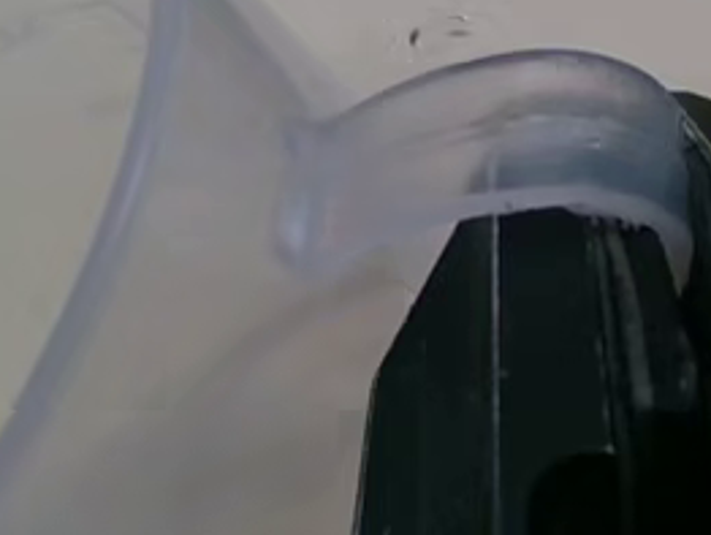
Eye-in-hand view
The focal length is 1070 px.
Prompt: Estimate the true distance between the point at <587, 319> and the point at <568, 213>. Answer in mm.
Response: ~10 mm

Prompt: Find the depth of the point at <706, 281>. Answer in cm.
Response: ~6.5 cm

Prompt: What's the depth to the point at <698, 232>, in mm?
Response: ~68 mm

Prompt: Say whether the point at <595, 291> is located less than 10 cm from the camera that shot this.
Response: Yes

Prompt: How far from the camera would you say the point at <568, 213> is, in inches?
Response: ~2.8 in

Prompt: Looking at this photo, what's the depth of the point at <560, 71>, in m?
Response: ~0.080 m

